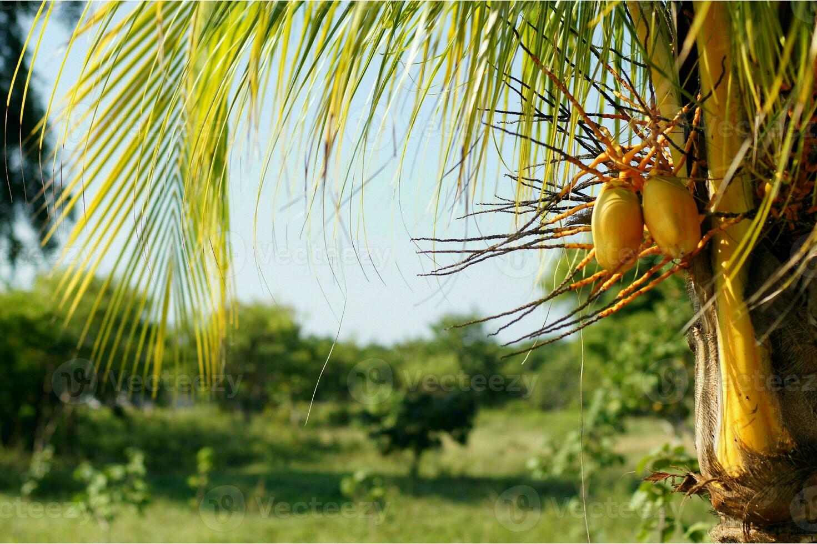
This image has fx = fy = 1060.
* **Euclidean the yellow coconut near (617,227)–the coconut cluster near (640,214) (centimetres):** 7
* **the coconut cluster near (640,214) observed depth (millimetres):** 2437
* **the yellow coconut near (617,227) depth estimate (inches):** 95
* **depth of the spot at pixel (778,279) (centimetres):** 243
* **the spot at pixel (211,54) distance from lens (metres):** 2.52
